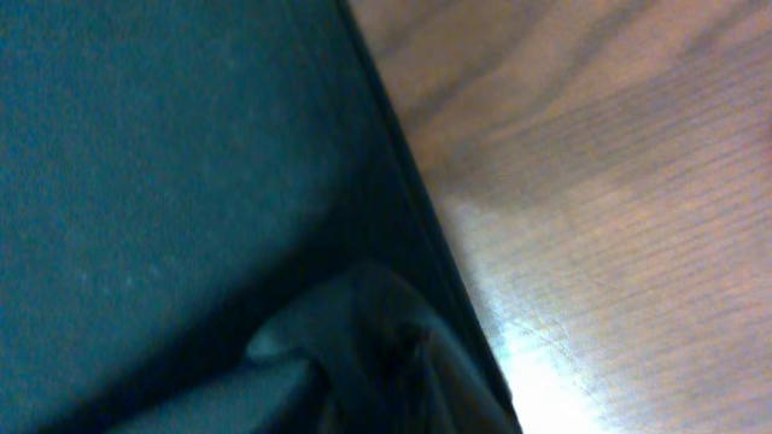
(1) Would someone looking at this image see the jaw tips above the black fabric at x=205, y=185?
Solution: no
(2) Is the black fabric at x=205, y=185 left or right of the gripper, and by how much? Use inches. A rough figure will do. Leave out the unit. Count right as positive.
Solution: -3
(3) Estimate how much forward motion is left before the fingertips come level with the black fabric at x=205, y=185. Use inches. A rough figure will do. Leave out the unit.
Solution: 3
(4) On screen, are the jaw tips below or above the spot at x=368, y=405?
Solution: above
